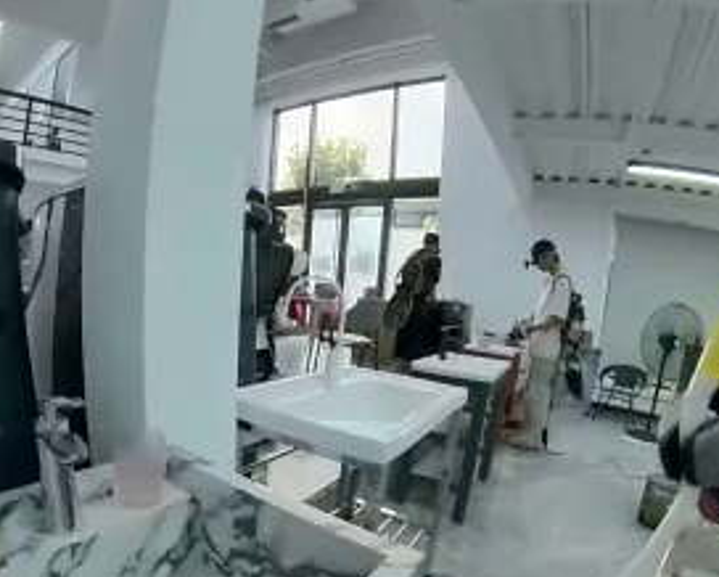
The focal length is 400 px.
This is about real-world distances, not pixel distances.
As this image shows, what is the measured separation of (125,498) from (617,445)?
3998mm

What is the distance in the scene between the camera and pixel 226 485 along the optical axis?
0.485 metres

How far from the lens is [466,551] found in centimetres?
154.1

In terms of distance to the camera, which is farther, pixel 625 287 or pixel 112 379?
pixel 625 287

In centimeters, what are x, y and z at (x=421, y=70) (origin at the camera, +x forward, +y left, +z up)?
(532.9, -85.9, 293.3)

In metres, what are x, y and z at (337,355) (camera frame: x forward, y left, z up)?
(1.296, 0.071, -0.218)

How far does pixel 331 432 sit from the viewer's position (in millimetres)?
798

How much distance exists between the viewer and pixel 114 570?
374mm

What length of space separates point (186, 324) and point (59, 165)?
19.676 feet

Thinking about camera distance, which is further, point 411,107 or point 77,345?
point 411,107

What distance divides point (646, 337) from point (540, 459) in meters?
2.199

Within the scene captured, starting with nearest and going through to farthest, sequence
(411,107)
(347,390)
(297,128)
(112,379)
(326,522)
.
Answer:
(326,522) → (112,379) → (347,390) → (411,107) → (297,128)

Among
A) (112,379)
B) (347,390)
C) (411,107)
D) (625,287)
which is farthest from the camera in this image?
(411,107)

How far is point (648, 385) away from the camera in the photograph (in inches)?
154.15

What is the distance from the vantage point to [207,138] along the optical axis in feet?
2.171

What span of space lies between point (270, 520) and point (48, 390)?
3.087 ft

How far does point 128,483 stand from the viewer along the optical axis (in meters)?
0.442

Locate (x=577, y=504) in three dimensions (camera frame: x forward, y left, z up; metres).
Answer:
(2.079, -1.378, -1.228)

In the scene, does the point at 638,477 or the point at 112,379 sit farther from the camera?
the point at 638,477

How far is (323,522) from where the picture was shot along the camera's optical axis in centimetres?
41.5

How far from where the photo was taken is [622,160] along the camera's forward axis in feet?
12.594

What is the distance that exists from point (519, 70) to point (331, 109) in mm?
3926

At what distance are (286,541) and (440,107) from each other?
19.448ft
